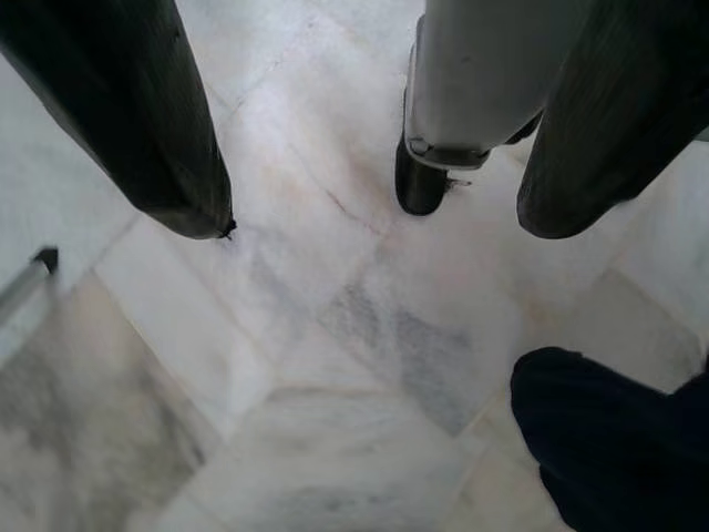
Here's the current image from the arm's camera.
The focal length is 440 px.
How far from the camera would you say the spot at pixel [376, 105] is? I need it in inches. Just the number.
24.6
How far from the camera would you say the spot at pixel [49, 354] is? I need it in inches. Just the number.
25.0
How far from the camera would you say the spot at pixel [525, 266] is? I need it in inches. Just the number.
24.7
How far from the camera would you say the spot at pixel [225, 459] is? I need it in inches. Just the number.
25.1
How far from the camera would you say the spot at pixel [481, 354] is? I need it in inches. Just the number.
24.9
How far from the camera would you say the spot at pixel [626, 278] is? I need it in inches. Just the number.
24.7
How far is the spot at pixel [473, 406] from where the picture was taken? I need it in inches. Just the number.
24.9
